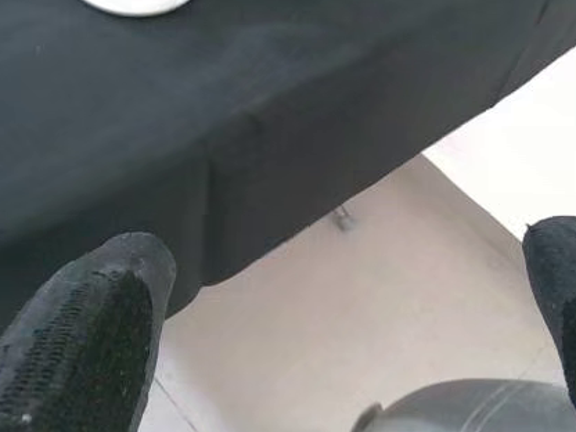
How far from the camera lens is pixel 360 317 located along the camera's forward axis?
928mm

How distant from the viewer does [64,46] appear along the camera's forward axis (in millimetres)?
232

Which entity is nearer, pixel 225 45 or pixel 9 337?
pixel 9 337

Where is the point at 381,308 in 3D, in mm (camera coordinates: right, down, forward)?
(158, 157, 944)

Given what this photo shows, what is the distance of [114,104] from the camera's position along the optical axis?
0.221m

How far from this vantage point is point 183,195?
0.219 m

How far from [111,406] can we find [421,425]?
0.377 meters

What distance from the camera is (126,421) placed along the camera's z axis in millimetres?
78

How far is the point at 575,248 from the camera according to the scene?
8.3cm

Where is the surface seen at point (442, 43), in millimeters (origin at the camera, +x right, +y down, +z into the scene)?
(85, -95, 299)

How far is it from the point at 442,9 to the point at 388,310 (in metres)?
0.704

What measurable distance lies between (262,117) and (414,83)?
0.105m

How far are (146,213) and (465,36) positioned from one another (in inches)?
8.33

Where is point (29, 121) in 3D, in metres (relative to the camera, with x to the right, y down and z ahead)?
(-0.097, -0.036, 0.210)

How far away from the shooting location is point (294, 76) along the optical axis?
0.816 feet

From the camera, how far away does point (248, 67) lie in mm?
246

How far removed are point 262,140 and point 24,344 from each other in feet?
0.576

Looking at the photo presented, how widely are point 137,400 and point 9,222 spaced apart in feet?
0.415

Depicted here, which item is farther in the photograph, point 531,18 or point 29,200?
point 531,18

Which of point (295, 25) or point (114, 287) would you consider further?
point (295, 25)

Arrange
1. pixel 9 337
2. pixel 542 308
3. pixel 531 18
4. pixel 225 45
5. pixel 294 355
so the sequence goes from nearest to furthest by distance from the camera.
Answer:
1. pixel 9 337
2. pixel 542 308
3. pixel 225 45
4. pixel 531 18
5. pixel 294 355

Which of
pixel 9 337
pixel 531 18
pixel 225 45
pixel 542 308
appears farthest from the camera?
pixel 531 18

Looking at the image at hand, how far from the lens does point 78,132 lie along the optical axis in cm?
21.1
